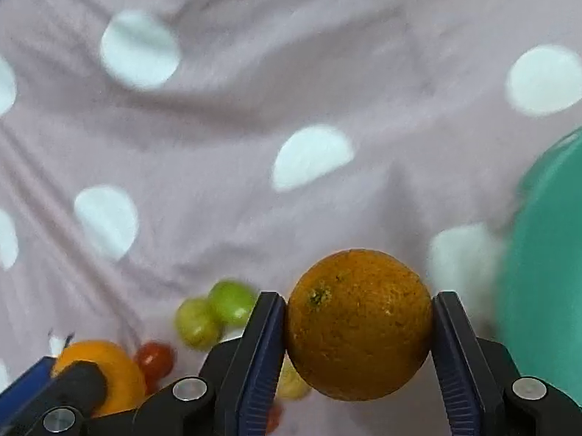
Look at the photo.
Q: Width of the small yellow-brown round fruit at x=359, y=312 greater than 2 centimetres? True or false?
A: true
Q: Guess how far the small yellow-brown round fruit at x=359, y=312 is from the lens. (in centimeters)
A: 10.1 centimetres, roughly.
